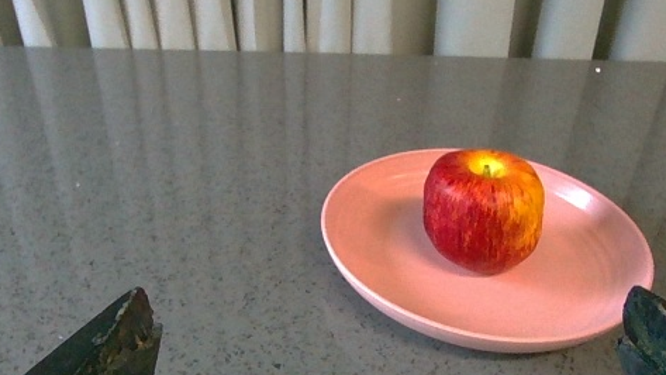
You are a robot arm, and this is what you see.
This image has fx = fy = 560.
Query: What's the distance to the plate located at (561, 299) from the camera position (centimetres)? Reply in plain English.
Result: From the viewpoint of this photo, the plate located at (561, 299) is 31.8 centimetres away.
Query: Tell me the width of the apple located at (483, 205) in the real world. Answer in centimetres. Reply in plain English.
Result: To grasp the apple located at (483, 205), the gripper must open about 6.7 centimetres.
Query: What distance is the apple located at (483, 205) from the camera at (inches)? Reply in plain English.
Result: Measured from the camera, the apple located at (483, 205) is 12.0 inches away.
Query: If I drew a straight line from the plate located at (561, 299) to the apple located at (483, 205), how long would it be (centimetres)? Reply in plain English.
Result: A straight line from the plate located at (561, 299) to the apple located at (483, 205) would be 7.4 centimetres long.
